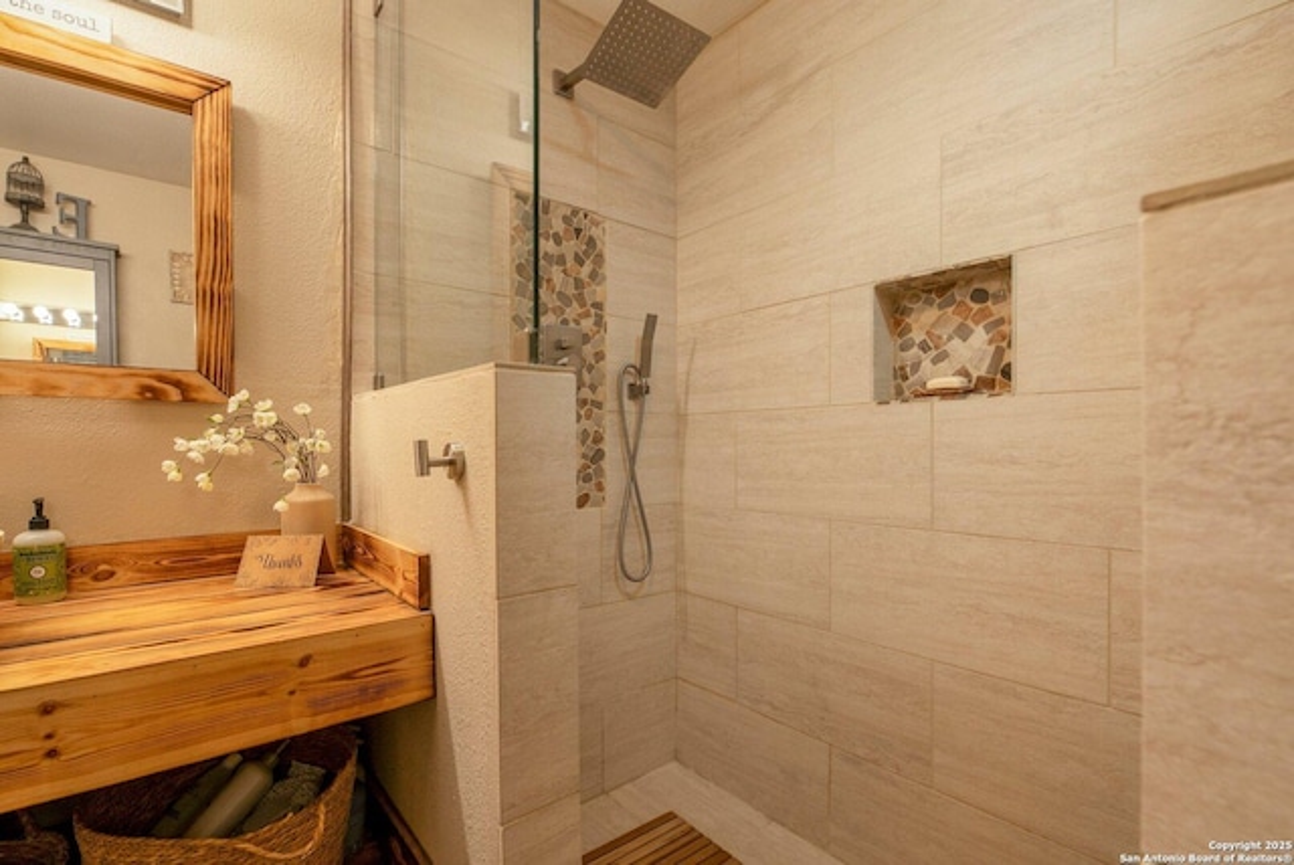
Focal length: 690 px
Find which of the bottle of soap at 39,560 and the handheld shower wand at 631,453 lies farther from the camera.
the handheld shower wand

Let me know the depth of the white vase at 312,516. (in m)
1.35m

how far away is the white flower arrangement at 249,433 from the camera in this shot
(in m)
1.39m

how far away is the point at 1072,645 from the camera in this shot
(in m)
1.24m

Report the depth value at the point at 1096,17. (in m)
1.22m

